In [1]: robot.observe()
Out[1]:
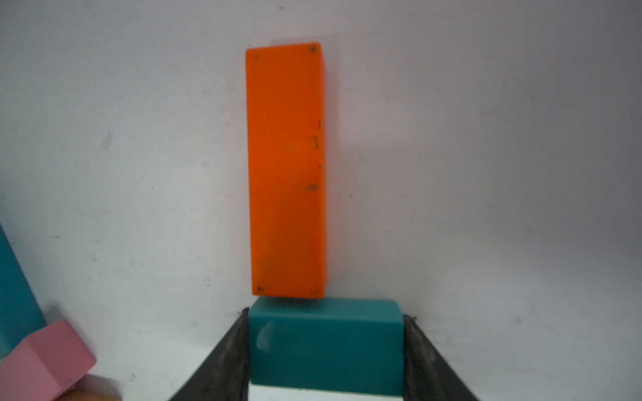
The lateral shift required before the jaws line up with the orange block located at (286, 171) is 1.7 centimetres to the left.
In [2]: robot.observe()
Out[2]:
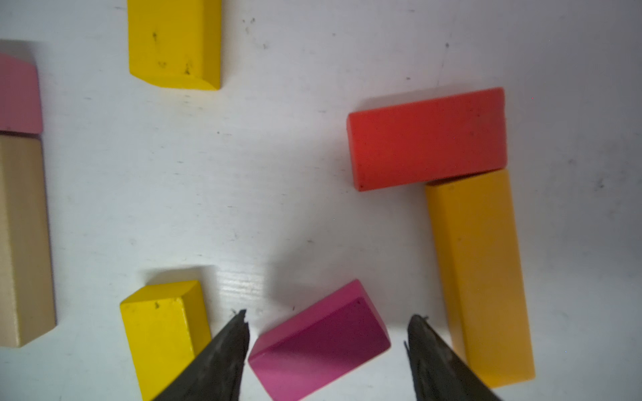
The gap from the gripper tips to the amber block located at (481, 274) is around 6.7 centimetres.
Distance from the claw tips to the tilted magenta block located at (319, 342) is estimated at 0.8 centimetres.
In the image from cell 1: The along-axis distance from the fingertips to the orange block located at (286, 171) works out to 1.5 centimetres.
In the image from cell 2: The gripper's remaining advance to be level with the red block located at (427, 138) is 2.8 centimetres.
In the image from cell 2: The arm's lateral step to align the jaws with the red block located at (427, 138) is 3.7 centimetres to the right.
